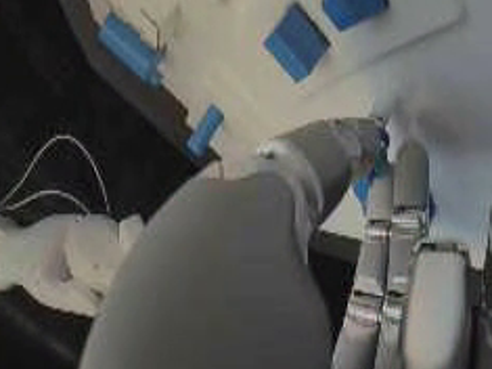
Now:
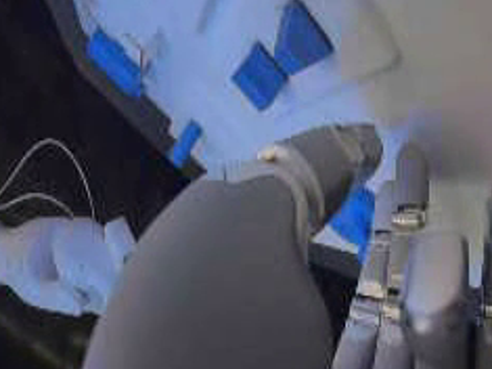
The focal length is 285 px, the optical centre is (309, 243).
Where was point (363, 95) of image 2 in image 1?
[415, 61]
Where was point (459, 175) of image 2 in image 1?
out of view
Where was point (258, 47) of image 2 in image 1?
[295, 8]
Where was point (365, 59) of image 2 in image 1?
[425, 16]
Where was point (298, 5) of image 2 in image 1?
out of view
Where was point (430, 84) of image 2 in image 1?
out of view
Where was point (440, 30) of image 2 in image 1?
out of view
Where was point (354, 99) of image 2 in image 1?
[405, 66]
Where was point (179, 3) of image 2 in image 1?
out of view
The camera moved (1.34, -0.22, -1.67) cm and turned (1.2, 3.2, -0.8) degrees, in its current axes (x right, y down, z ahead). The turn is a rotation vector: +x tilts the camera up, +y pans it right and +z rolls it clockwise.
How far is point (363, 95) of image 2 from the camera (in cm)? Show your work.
Same point in image 1: (415, 61)
Lens distortion: too large to triangulate
Depth by eye ~ 12.1 cm
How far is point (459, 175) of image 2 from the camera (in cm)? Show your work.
Same point in image 1: out of view, so can't triangulate
Depth by eye ~ 12.3 cm
